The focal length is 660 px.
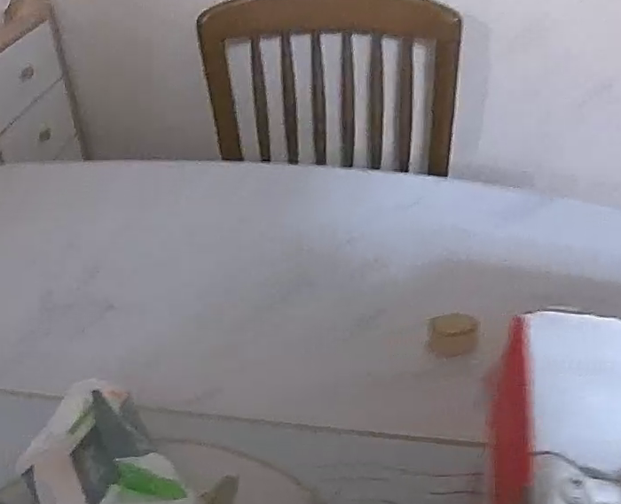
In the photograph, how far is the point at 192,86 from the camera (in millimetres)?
1289

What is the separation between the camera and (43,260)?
1.711ft

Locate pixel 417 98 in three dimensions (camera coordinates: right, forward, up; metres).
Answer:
(0.199, 1.202, 0.289)

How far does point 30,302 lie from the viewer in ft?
1.564

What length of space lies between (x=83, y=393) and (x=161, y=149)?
1107 millimetres

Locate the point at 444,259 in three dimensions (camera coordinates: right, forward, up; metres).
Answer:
(0.101, 0.495, -0.003)

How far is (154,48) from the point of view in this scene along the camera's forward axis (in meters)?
1.247

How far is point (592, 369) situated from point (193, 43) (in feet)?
3.649

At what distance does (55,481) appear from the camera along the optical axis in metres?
0.299

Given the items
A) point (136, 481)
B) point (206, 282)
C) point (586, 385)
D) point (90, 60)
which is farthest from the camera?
point (90, 60)

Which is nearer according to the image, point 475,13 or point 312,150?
point 475,13

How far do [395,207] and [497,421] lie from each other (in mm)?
283

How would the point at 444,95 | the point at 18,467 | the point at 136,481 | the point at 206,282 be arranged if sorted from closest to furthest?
the point at 136,481 → the point at 18,467 → the point at 206,282 → the point at 444,95

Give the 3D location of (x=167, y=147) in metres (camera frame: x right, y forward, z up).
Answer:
(-0.297, 1.374, 0.228)

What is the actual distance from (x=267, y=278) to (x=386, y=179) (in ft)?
0.554

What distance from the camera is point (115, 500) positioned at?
0.259 metres

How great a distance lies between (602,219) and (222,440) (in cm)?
38.0

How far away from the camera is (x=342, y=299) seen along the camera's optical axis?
0.461 m

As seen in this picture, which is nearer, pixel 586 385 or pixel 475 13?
pixel 586 385

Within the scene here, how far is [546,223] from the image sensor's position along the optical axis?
0.534m

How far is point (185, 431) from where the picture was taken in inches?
14.56

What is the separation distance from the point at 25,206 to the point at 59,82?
773mm
